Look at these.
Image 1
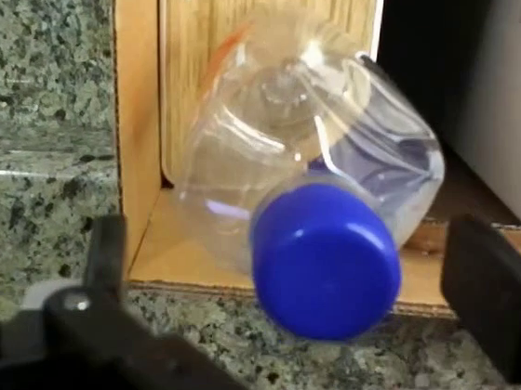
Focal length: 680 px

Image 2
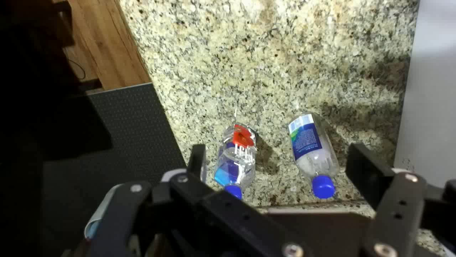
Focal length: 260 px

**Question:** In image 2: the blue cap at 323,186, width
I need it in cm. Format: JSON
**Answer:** {"answer_cm": 3.1}

